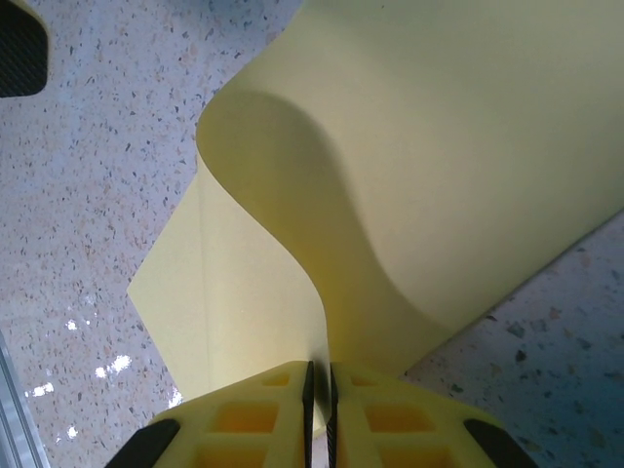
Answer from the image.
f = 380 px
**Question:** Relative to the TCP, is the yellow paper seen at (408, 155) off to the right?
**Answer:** Yes.

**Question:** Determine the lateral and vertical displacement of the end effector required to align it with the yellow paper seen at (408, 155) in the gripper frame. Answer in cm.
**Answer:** Right: 2 centimeters and up: 5 centimeters.

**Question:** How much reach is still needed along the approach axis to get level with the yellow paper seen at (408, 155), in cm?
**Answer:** 2 centimeters.

